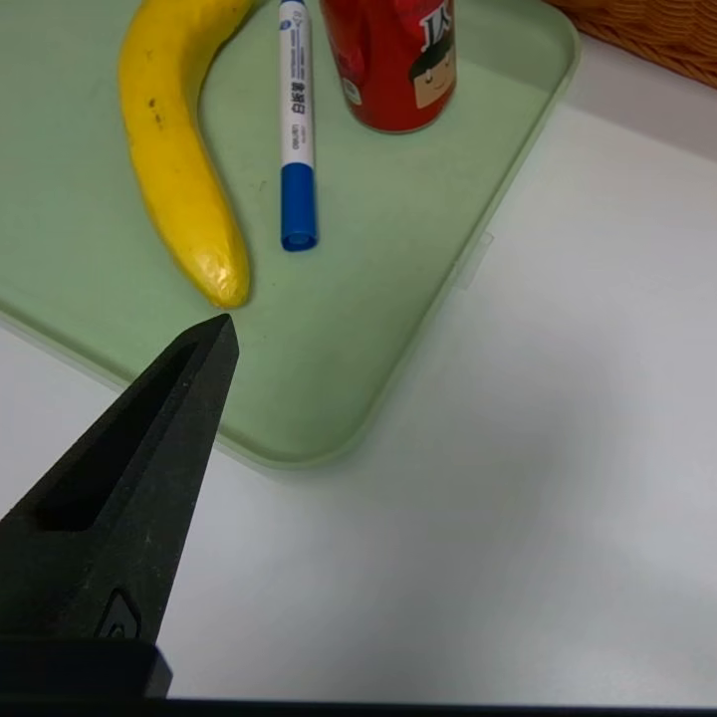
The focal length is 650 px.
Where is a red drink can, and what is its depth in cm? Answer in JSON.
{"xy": [390, 36], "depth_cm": 26.0}
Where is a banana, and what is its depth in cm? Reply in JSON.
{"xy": [164, 51], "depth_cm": 29.5}
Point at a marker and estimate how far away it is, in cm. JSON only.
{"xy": [306, 205], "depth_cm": 29.1}
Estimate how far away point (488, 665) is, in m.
0.24
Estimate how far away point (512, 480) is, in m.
0.26
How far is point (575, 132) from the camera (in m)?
0.32
